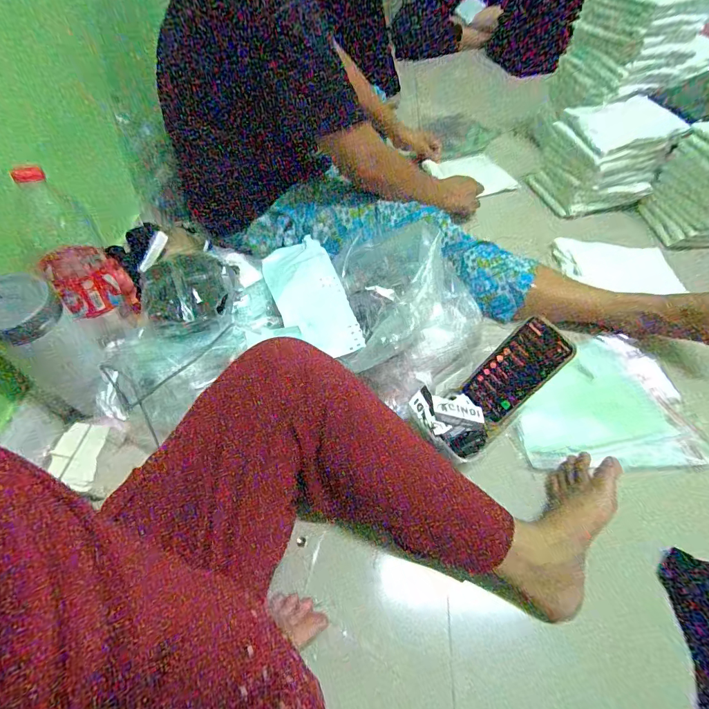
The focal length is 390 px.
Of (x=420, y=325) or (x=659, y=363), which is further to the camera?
(x=659, y=363)

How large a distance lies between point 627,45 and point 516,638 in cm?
106.5

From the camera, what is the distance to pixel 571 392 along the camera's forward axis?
651mm

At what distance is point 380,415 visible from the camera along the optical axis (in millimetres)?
477

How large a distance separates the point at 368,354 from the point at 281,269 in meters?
0.197

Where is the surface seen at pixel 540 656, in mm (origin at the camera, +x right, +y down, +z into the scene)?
(228, 372, 496)

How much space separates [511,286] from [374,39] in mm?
589

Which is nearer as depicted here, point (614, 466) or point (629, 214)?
point (614, 466)

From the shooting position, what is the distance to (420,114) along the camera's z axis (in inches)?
50.66

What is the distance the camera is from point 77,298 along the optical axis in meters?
0.509

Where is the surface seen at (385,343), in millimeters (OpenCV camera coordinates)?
(43, -15, 536)

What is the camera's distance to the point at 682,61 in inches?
32.39

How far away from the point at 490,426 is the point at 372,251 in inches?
12.80

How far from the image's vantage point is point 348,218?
67.5 cm

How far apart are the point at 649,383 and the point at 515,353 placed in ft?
0.849

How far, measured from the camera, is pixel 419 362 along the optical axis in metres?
0.594

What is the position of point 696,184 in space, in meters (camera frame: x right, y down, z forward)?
(0.671, -0.333, 0.772)

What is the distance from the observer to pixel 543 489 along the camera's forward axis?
21.82 inches

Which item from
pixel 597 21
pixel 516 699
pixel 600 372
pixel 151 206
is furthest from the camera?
pixel 597 21

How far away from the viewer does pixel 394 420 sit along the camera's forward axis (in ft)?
1.567

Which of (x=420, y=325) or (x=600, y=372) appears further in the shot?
(x=600, y=372)

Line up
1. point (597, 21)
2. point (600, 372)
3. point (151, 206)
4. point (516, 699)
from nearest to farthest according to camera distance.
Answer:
point (516, 699)
point (600, 372)
point (151, 206)
point (597, 21)

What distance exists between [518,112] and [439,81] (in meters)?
0.413
